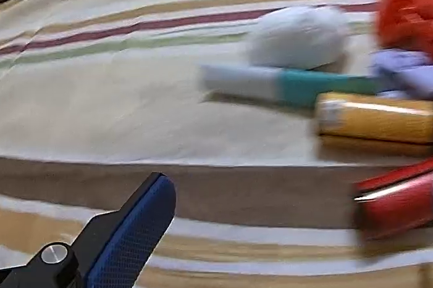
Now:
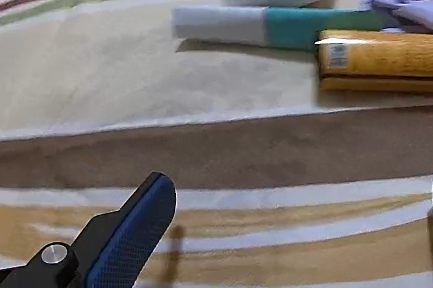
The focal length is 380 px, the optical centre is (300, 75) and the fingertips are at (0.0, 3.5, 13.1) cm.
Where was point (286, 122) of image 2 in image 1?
[285, 172]
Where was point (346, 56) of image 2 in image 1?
[340, 119]
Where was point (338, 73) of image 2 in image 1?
[332, 133]
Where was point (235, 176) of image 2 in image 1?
[235, 213]
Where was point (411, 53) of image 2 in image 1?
[400, 120]
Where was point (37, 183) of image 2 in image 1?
[75, 201]
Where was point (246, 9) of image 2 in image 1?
[262, 69]
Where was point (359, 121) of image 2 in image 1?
[350, 176]
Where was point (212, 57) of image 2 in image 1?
[231, 109]
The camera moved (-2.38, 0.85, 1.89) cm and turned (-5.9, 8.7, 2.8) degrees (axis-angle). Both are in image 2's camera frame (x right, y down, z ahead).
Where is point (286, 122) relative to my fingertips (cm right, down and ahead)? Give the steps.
Match in image 1: (285, 172)
Lens distortion: small
Corrected for the turn = (285, 172) rotated by (5.9, -8.7, -2.8) degrees = (231, 134)
Disparity in x = 231 - 286 = -55 px
Pixels from centre = 231 - 300 = -69 px
Depth = (focal length * move right - pixels from centre * move ahead) / disparity = (380 * (-2.38) - (-69) * 1.89) / (-55) = (-904.4 - (-130.41)) / (-55) = -773.99 / (-55) = 14.1 cm
Right of the camera = (x - centre x) * depth / focal length = (286 - 300) * 14.1 / 380 = -0.5 cm
Down from the camera = (y - centre y) * depth / focal length = (122 - 75) * 14.1 / 380 = 1.7 cm
Offset = (right, down, depth) - fingertips = (-0.5, 1.7, 14.1) - (0.0, 3.5, 13.1) = (-0.5, -1.8, 1.0) cm
Between the fingers? maybe
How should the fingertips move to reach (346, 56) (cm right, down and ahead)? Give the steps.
Match in image 1: (340, 119)
Lens distortion: small
Corrected for the turn = (340, 119) rotated by (5.9, -8.7, -2.8) degrees = (283, 79)
Disparity in x = 283 - 346 = -63 px
Pixels from centre = 283 - 300 = -17 px
Depth = (focal length * move right - pixels from centre * move ahead) / disparity = (380 * (-2.38) - (-17) * 1.89) / (-63) = (-904.4 - (-32.13)) / (-63) = -872.27 / (-63) = 13.8 cm
Right of the camera = (x - centre x) * depth / focal length = (346 - 300) * 13.8 / 380 = 1.7 cm
Down from the camera = (y - centre y) * depth / focal length = (56 - 75) * 13.8 / 380 = -0.7 cm
Offset = (right, down, depth) - fingertips = (1.7, -0.7, 13.8) - (0.0, 3.5, 13.1) = (1.7, -4.2, 0.7) cm
Between the fingers? no
